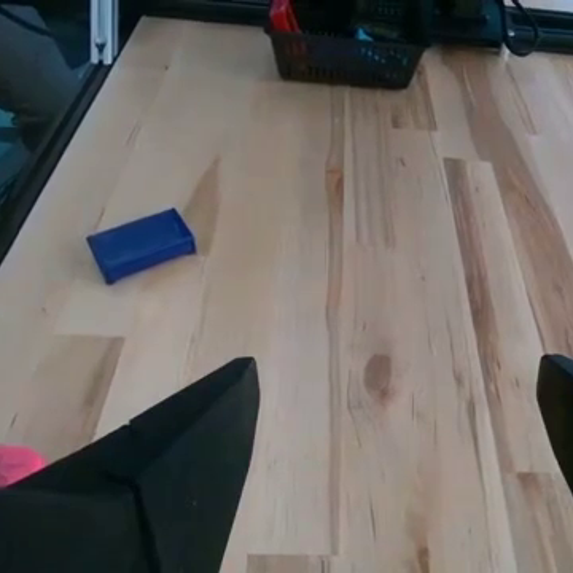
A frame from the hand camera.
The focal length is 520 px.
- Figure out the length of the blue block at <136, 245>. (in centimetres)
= 6.1
